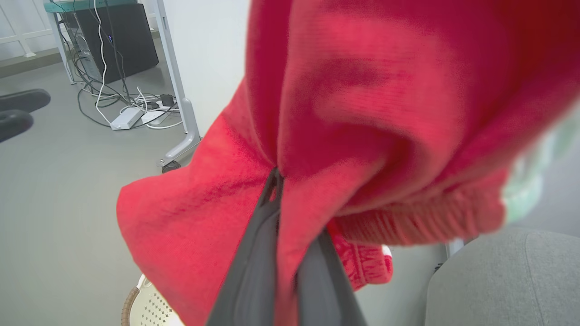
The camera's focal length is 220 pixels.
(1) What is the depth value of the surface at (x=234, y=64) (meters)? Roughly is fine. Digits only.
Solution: 0.64
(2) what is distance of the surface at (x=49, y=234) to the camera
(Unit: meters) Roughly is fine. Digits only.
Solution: 0.62
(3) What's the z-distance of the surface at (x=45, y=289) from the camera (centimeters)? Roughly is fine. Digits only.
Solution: 50
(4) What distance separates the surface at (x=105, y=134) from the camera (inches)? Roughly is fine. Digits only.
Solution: 41
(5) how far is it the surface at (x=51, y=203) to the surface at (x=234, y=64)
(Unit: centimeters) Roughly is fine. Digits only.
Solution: 77
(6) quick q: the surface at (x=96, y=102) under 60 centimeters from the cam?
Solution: No.
